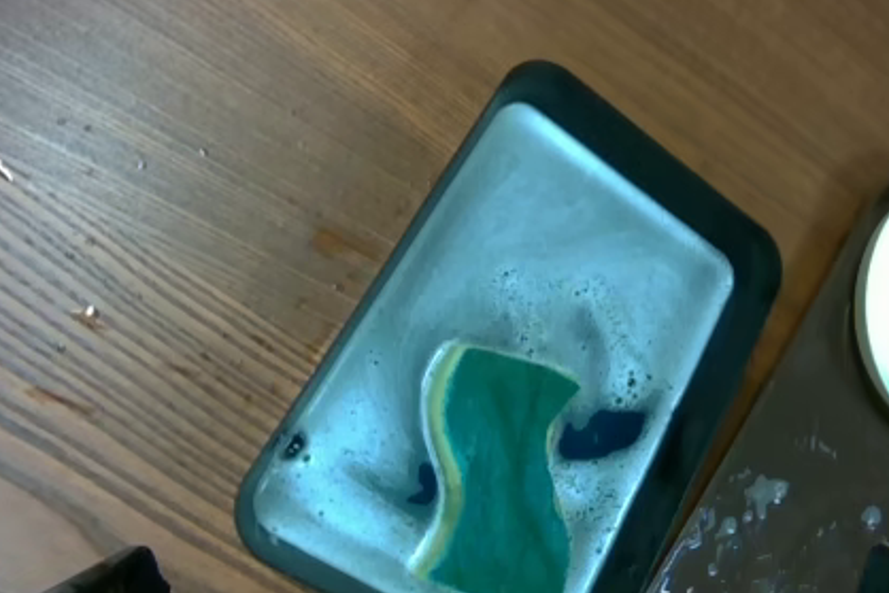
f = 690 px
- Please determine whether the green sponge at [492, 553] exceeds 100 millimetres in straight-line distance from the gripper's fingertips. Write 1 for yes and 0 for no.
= 1
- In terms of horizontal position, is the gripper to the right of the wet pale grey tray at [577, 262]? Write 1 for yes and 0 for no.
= 0
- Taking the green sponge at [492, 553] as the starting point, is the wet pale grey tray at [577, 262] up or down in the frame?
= up
